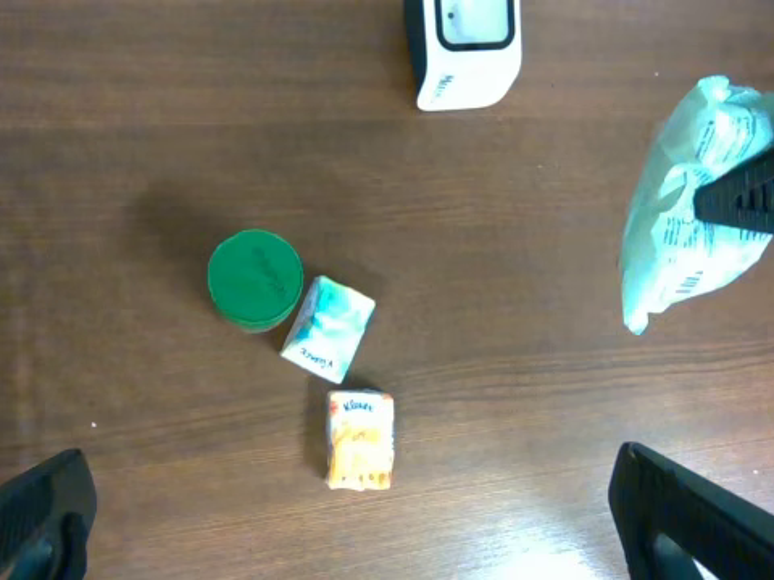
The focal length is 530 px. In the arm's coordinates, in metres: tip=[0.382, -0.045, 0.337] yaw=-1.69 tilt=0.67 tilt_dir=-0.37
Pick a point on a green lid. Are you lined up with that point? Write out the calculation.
Green lid: pixel (255, 276)
Spot straight below the gripper: (274, 410)
Gap right in the picture ≈ -0.019 m
Gap up in the picture ≈ 0.093 m
Picture right, in the arm's axes = (cos(yaw), sin(yaw)) = (cos(-1.69), sin(-1.69)) = (-0.119, -0.993)
Picture up, in the arm's axes = (-sin(yaw), cos(yaw)) = (0.993, -0.119)
Move = gap right × picture right + gap up × picture up = -0.019 × (-0.119, -0.993) + 0.093 × (0.993, -0.119) = (0.095, 0.008) m
Target = tip + move = (0.382, -0.045) + (0.095, 0.008) = (0.477, -0.037) m
Distance to move = √(0.095² + 0.008²) = 0.095 m
Lined up (within 0.02 m)? 0.095 ≥ 0.02, so no
